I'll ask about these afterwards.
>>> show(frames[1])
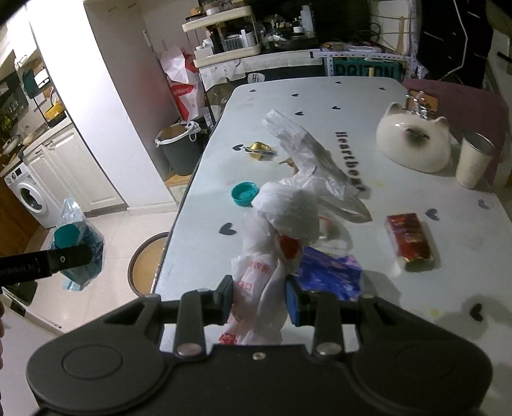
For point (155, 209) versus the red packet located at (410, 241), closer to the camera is the red packet located at (410, 241).
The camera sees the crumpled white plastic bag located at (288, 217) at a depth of thirteen centimetres.
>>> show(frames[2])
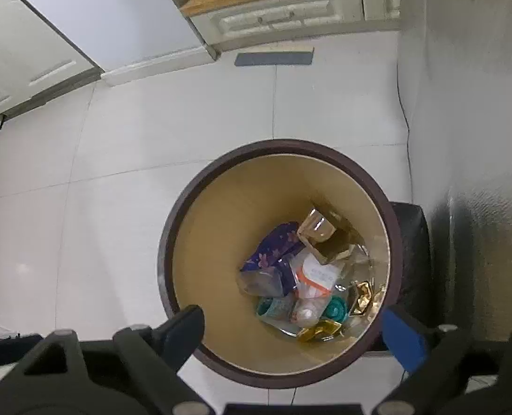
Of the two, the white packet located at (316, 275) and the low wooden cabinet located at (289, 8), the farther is the low wooden cabinet.
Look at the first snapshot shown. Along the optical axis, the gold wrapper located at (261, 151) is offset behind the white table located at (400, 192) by twelve centimetres.
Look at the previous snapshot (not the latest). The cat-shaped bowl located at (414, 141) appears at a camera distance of thirty-eight centimetres.
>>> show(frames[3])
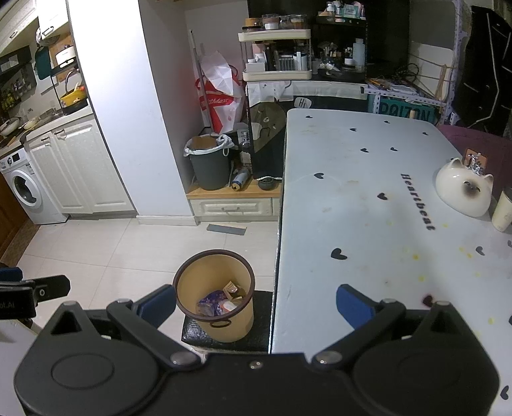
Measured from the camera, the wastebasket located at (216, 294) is eighty-five centimetres away.
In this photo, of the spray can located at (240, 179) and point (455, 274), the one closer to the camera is point (455, 274).
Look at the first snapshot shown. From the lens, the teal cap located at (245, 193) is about forty-five centimetres away.
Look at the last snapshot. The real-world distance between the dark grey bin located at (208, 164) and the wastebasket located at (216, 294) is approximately seventy-four centimetres.
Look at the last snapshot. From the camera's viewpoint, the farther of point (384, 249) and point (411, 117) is point (411, 117).
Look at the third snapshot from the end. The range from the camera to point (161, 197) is one hundred fifty-one centimetres.
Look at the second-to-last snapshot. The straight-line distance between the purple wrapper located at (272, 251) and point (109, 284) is seventy centimetres.
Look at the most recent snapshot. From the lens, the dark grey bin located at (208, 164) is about one hundred thirty-four centimetres away.
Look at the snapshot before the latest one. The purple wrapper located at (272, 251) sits fifty-one centimetres from the camera.
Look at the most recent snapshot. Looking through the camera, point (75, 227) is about one hundred seventy-two centimetres away.
